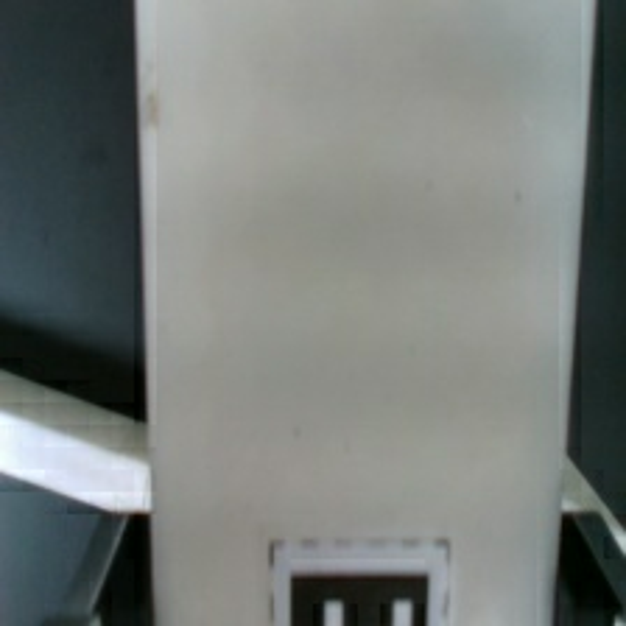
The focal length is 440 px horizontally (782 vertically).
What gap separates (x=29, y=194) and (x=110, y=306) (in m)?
0.057

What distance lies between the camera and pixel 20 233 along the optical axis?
0.850 ft

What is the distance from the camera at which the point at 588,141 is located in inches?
10.36

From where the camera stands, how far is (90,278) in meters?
0.264

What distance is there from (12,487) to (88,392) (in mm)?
60

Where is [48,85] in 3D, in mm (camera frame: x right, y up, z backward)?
(-151, 71, -249)

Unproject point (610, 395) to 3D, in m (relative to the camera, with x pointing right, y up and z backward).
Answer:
(0.189, -0.032, -0.285)

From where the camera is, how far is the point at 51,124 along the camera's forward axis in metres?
0.252

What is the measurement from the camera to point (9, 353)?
0.879 feet

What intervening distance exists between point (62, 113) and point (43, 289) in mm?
60

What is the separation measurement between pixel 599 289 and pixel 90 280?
0.310 m

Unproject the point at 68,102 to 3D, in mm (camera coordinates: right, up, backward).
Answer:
(-141, 66, -251)

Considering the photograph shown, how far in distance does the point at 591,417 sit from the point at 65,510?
33.7cm

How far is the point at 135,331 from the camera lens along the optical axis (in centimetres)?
26.9

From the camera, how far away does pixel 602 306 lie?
0.908 ft

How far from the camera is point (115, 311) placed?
26.7cm

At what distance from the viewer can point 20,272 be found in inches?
10.31

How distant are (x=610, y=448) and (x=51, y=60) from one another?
1.203 feet
